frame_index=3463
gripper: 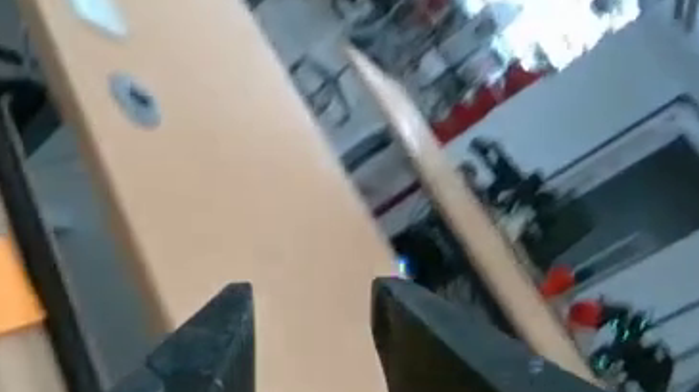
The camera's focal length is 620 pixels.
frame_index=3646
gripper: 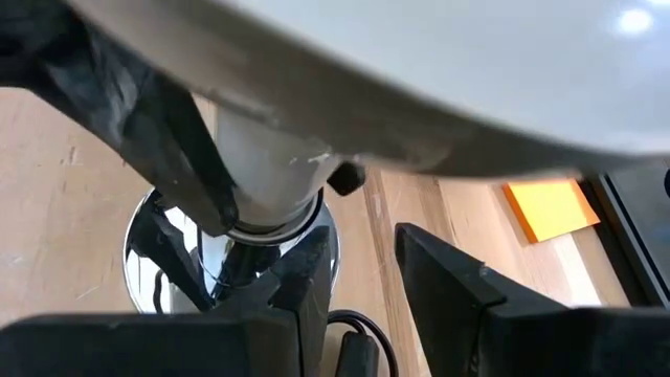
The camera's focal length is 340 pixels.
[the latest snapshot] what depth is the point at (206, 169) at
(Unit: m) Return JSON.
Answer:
{"answer_m": 0.09}
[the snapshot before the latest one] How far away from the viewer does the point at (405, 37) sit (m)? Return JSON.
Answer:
{"answer_m": 3.77}
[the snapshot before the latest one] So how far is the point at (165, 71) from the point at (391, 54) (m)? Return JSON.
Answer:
{"answer_m": 3.11}
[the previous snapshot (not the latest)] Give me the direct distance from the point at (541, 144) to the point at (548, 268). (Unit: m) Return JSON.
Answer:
{"answer_m": 0.78}
